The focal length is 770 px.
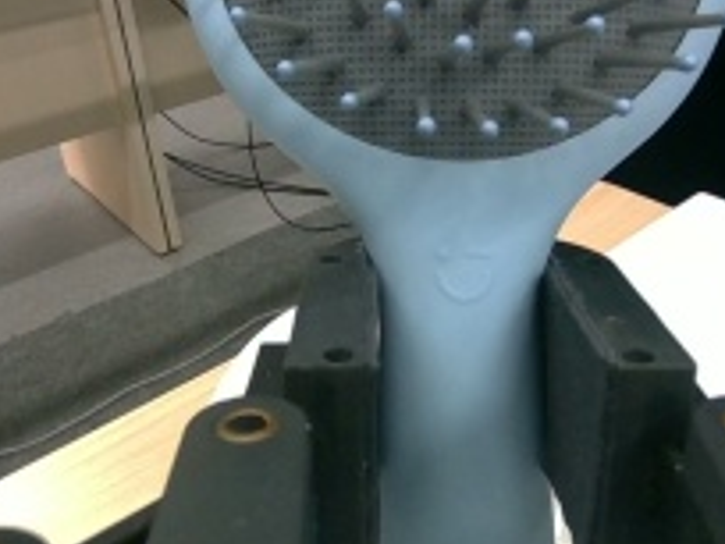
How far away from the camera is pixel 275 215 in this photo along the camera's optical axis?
1.908m

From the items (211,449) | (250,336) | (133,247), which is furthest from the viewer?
(133,247)

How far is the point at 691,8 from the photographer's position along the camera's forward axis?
0.087 m

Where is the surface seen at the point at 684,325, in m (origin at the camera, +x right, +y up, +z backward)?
(0.178, -0.029, -0.421)

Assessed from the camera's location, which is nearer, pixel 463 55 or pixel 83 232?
pixel 463 55

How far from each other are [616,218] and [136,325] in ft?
3.999

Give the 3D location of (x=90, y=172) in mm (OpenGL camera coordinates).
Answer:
(-683, 252, -1964)

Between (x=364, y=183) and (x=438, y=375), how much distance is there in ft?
0.082

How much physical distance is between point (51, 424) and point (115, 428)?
104.4 centimetres

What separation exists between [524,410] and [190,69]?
1.626 m

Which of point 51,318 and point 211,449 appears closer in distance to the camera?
point 211,449

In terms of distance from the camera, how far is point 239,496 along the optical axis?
63mm

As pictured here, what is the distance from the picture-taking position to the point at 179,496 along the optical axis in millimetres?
63

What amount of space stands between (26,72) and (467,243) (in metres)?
1.507

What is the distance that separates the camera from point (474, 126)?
0.090 metres

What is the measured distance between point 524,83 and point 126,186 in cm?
181.1

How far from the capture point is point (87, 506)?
37.1 centimetres

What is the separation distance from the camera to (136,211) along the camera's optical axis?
1.803 m

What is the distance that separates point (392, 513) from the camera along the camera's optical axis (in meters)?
0.098

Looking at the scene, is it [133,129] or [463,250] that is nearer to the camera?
[463,250]

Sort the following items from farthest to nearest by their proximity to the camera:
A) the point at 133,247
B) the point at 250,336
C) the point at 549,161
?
the point at 133,247 > the point at 250,336 > the point at 549,161

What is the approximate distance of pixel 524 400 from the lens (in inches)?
3.78

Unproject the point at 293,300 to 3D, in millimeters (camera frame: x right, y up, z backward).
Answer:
(-143, -59, -1626)
